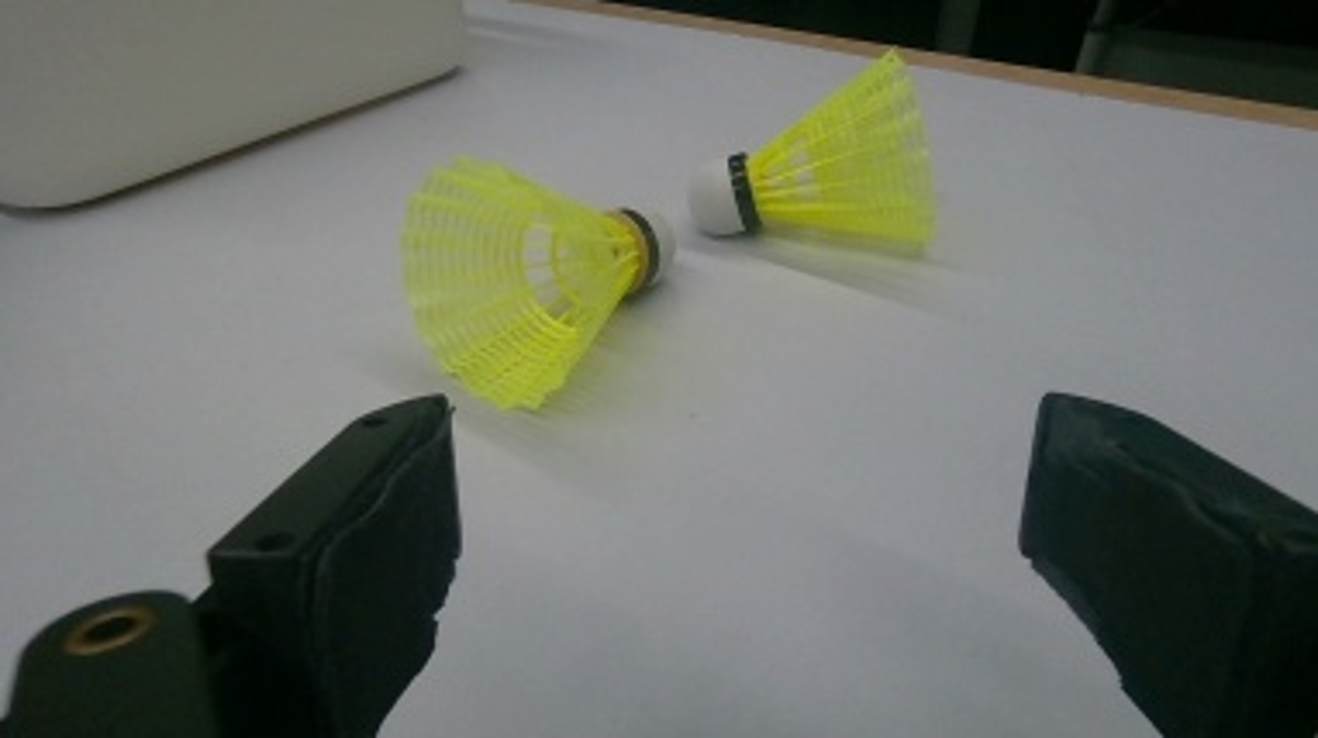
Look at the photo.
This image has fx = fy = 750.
Prompt: Before I do anything, I need to know how wide the yellow shuttlecock at (481, 287) is. Report lengths in mm. No need to be exact. Return JSON.
Response: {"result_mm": 60}

Prompt: Tell me the distance from the camera to the yellow shuttlecock at (481, 287). Report lengths in mm. No need to be exact. Return JSON.
Response: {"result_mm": 219}

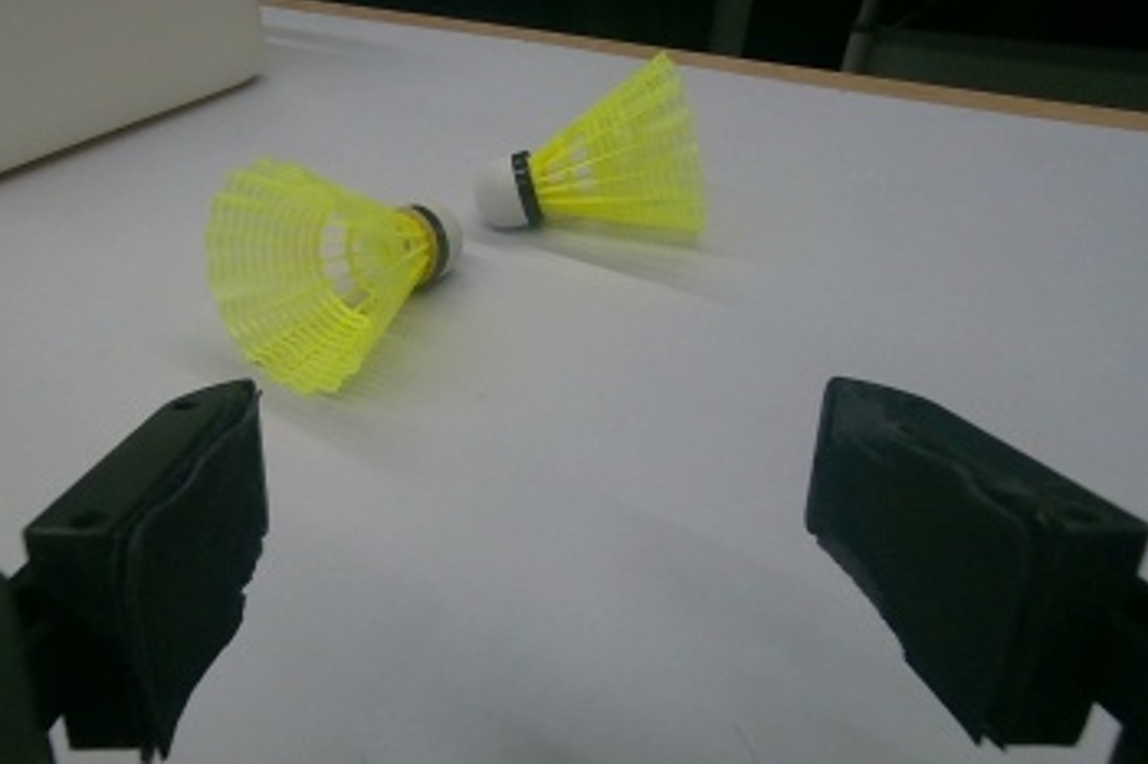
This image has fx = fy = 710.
Prompt: Tell me the distance from the camera to the yellow shuttlecock at (293, 322). Report lengths in mm. No need to be exact. Return JSON.
Response: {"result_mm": 222}

